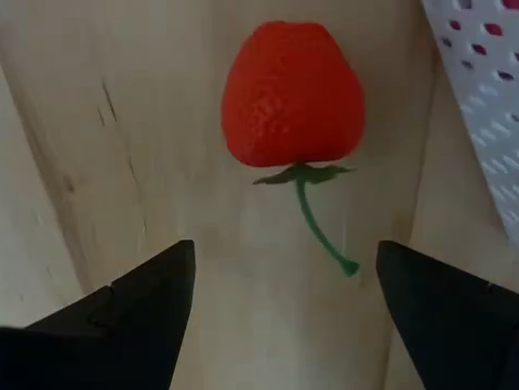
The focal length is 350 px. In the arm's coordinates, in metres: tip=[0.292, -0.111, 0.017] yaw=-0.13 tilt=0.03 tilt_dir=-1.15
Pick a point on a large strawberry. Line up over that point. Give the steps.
Large strawberry: pixel (292, 101)
Going straight down, the gripper lands at: (280, 217)
Gap right in the image ≈ 0.000 m
Gap up in the image ≈ 0.048 m
Image right, in the arm's axes = (cos(yaw), sin(yaw)) = (cos(-0.13), sin(-0.13)) = (0.992, -0.130)
Image up, in the arm's axes = (-sin(yaw), cos(yaw)) = (0.130, 0.992)
Move = gap right * image right + gap up * image up = 0.000 * (0.992, -0.130) + 0.048 * (0.130, 0.992) = (0.006, 0.048) m
New position = tip + move = (0.292, -0.111) + (0.006, 0.048) = (0.298, -0.063) m
Distance to move = sqrt(0.006^2 + 0.048^2) = 0.048 m
Lined up before the move (within 0.02 m)? 0.048 >= 0.02, so no
